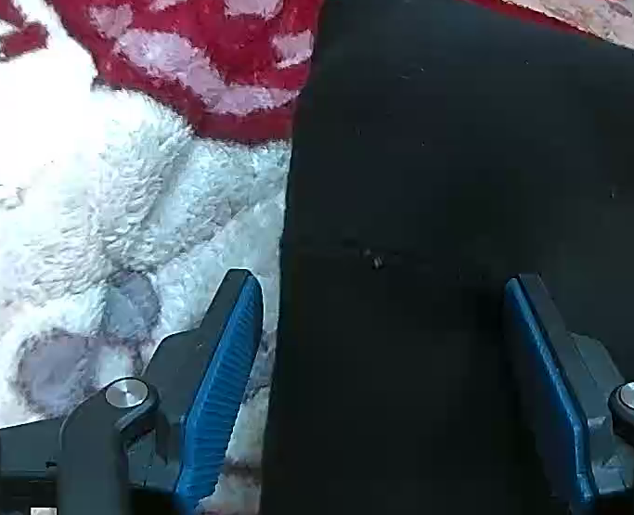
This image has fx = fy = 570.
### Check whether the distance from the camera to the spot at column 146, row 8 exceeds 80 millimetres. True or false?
True.

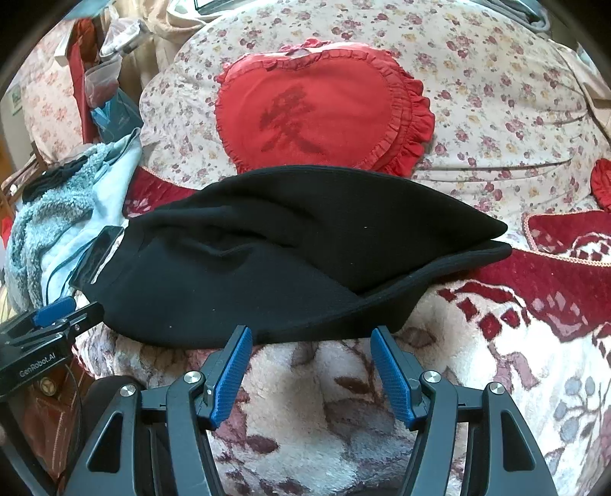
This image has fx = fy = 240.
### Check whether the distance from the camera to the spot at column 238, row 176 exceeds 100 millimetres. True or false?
True.

